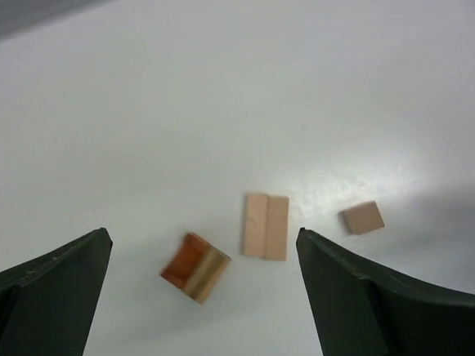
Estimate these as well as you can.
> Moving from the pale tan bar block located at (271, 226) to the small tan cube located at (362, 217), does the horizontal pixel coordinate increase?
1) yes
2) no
1)
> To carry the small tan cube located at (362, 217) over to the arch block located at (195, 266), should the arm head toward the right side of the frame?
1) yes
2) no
2)
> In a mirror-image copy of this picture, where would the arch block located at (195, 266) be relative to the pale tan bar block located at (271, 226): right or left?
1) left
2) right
2)
